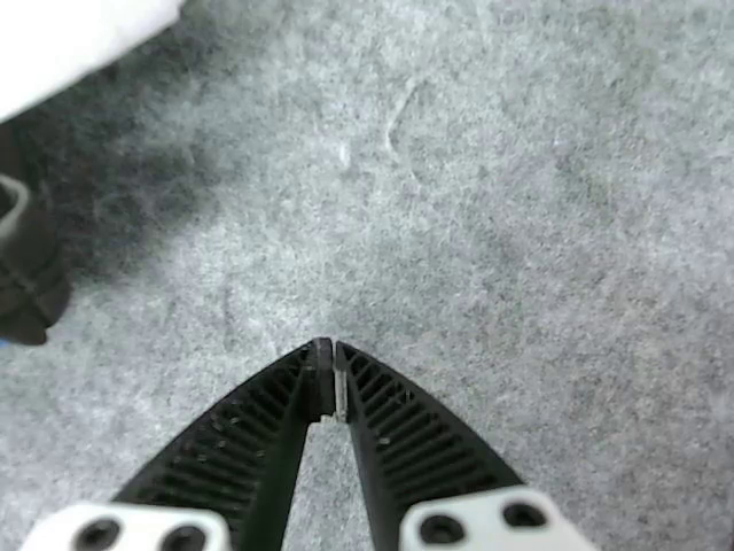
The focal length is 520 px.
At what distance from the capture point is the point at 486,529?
71mm

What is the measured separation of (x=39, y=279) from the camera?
3.70 inches

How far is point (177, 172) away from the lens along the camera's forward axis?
13.3 cm

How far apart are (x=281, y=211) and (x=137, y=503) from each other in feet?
0.25

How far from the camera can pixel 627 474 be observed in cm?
14.5

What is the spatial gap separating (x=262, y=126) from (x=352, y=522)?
0.352 ft

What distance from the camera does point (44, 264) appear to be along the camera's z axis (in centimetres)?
9.3

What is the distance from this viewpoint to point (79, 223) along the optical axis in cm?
13.3

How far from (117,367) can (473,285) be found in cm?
9.6

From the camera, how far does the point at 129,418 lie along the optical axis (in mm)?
138

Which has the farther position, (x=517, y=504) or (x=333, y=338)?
(x=333, y=338)

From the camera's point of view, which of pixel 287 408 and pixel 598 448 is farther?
pixel 598 448

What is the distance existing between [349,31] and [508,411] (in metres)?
0.11

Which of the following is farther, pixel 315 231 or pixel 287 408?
pixel 315 231

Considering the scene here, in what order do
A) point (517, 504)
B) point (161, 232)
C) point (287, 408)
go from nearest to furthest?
point (517, 504) → point (287, 408) → point (161, 232)

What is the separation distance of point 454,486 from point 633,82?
4.54 inches

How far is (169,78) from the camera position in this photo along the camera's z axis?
0.13 metres

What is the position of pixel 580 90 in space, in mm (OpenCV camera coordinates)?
(59, -47, 137)

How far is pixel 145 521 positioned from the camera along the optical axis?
72mm

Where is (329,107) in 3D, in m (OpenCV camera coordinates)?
(-0.006, -0.041, 0.134)

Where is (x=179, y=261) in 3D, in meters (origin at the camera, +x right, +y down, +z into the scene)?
(-0.045, -0.002, 0.135)

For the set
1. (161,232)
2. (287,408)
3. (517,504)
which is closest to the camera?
(517,504)

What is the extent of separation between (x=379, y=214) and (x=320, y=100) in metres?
0.03
